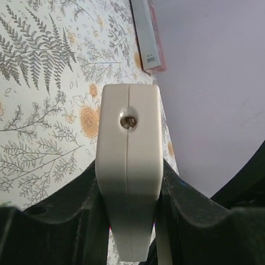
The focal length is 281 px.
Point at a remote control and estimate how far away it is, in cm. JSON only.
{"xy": [129, 145], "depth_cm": 8.5}
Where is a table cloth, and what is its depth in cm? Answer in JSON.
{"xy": [19, 59], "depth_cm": 29.1}
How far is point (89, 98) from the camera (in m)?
0.403
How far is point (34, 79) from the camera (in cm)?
30.6
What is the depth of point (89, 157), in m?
0.373
